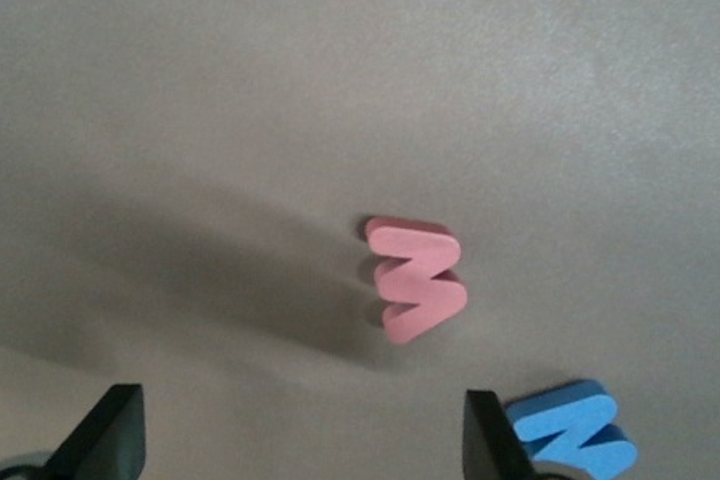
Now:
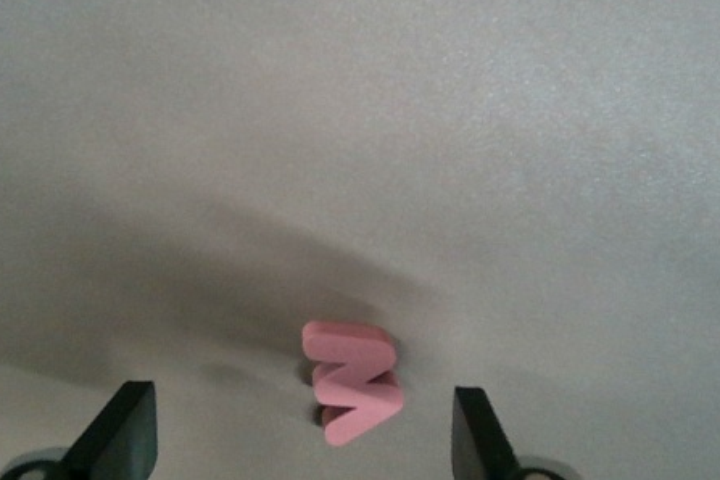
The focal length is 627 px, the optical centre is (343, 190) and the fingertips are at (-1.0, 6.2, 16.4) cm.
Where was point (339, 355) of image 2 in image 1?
[404, 249]
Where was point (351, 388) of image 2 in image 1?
[415, 283]
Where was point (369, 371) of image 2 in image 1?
[434, 267]
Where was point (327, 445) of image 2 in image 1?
[389, 345]
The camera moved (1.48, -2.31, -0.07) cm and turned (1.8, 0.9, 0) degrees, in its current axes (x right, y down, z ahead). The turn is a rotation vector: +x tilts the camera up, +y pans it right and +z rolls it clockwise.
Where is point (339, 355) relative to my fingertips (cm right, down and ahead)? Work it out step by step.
Same point in image 1: (404, 249)
Lens distortion: small
Without the rotation = (404, 249) rotated by (-1.8, -0.9, 0) degrees = (394, 269)
Parallax in y = 269 − 355 = -86 px
Pixels from centre = 269 − 190 = 79 px
Depth = (focal length × move down − pixels from centre × move ahead) / parallax = (627 × (-2.31) − 79 × (-0.07)) / (-86) = (-1448.37 − (-5.53)) / (-86) = -1442.84 / (-86) = 16.8 cm
Right of the camera = (x − centre x) × depth / focal length = (339 − 343) × 16.8 / 627 = -0.1 cm
Down from the camera = (y − centre y) × depth / focal length = (355 − 190) × 16.8 / 627 = 4.4 cm
Offset = (right, down, depth) − fingertips = (-0.1, 4.4, 16.8) − (-1.0, 6.2, 16.4) = (0.9, -1.8, 0.4) cm
Would the fingertips close on that exact spot? maybe
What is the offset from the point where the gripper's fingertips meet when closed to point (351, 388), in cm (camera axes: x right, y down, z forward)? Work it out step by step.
Same point in image 1: (415, 283)
Lens distortion: small
Without the rotation = (415, 283) rotated by (-1.8, -0.9, 0) degrees = (405, 303)
Parallax in y = 303 − 388 = -85 px
Pixels from centre = 303 − 190 = 113 px
Depth = (focal length × move down − pixels from centre × move ahead) / parallax = (627 × (-2.31) − 113 × (-0.07)) / (-85) = (-1448.37 − (-7.91)) / (-85) = -1440.46 / (-85) = 16.9 cm
Right of the camera = (x − centre x) × depth / focal length = (351 − 343) × 16.9 / 627 = 0.2 cm
Down from the camera = (y − centre y) × depth / focal length = (388 − 190) × 16.9 / 627 = 5.3 cm
Offset = (right, down, depth) − fingertips = (0.2, 5.3, 16.9) − (-1.0, 6.2, 16.4) = (1.2, -0.9, 0.5) cm
Would the fingertips close on that exact spot? maybe
